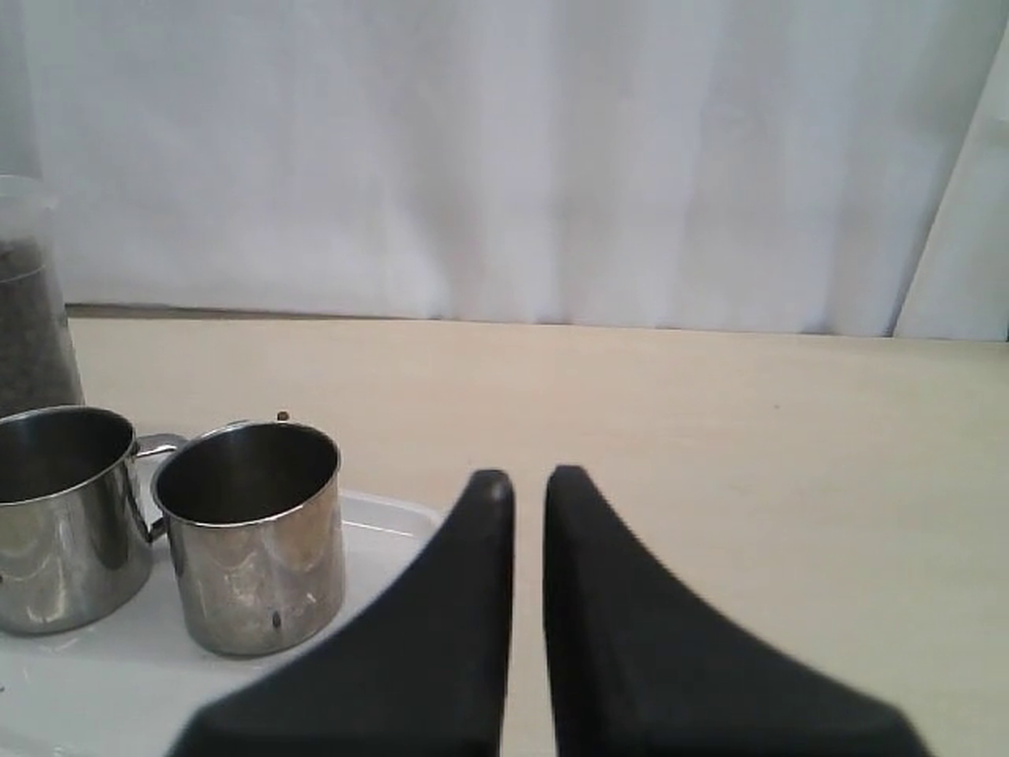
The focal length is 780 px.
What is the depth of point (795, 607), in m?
0.402
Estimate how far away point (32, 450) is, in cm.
40.6
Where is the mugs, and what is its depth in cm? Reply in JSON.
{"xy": [62, 511], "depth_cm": 35.3}
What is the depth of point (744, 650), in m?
0.068
